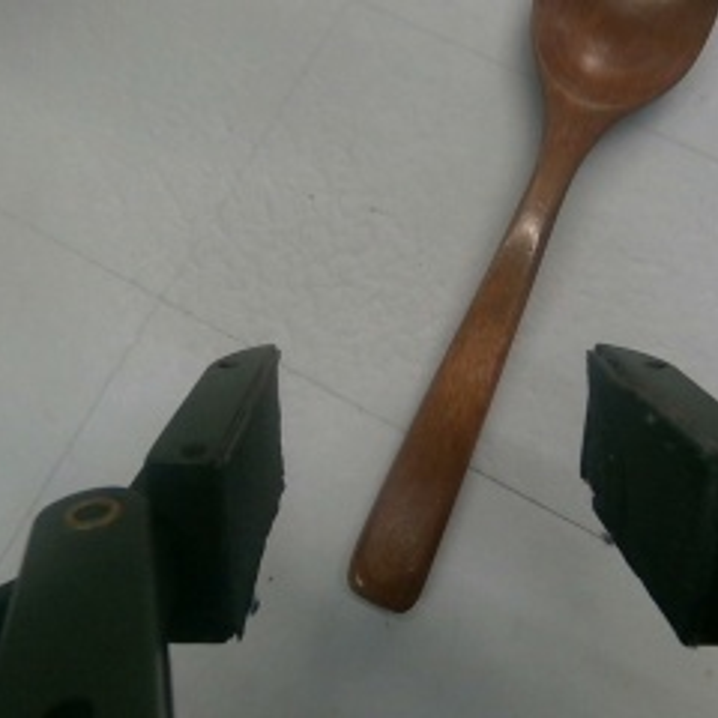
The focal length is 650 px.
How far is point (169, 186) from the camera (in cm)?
16.0
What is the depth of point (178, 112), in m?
0.163
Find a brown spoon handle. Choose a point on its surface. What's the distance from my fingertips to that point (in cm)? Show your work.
Where the fingertips would meet: pixel (427, 396), depth ≈ 11.2 cm
Brown spoon handle: pixel (411, 516), depth ≈ 13.8 cm
Forward = object depth - fingertip depth = 13.8 - 11.2 = 2.6 cm
Right of the fingertips ≈ -0.1 cm
Down from the fingertips ≈ 2.7 cm
Total distance = sqrt(forward^2 + right^2 + down^2) = sqrt(2.6^2 + (-0.1)^2 + 2.7^2) = 3.7 cm
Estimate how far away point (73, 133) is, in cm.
16.4
